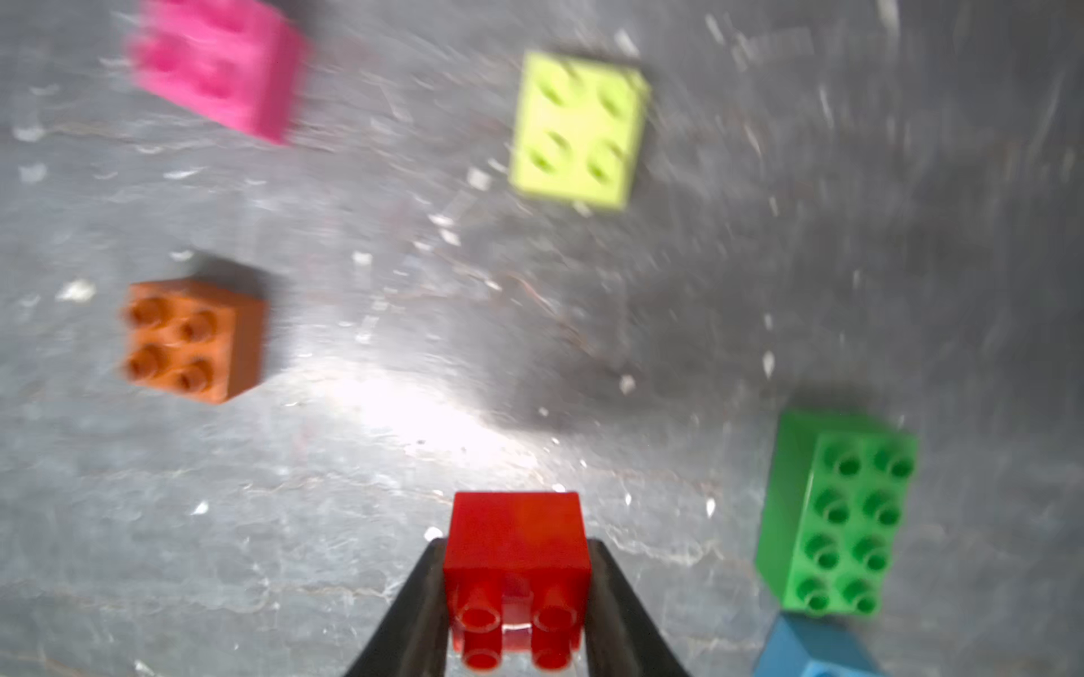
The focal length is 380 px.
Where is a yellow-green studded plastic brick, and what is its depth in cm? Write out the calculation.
Position in the image: (581, 100)
Endpoints: (517, 120), (639, 141)
Size in pixels = √((639 - 517)² + (141 - 120)²) = 124 px
Real size ≈ 3.5 cm
Depth = focal length × real size / size in pixels = 380 × 3.5 / 124 = 10.7 cm
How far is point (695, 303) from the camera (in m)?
0.134
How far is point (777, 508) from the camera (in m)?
0.142
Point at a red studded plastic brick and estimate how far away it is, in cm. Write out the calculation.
Position in the image: (517, 560)
Endpoints: (445, 581), (589, 581)
Size in pixels = 589 - 445 = 144 px
Real size ≈ 3.0 cm
Depth = focal length × real size / size in pixels = 380 × 3.0 / 144 = 7.9 cm
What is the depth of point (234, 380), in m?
0.130
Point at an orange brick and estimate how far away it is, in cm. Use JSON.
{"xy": [193, 325], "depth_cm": 12.3}
